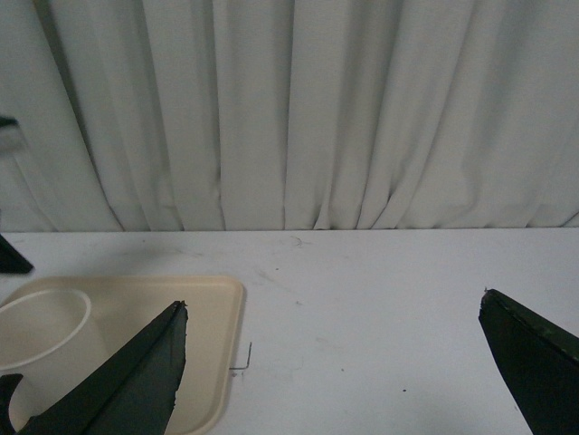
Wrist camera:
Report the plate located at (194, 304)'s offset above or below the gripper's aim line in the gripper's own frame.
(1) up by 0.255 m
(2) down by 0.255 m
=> 2
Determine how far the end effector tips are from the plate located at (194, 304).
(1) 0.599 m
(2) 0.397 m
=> 2
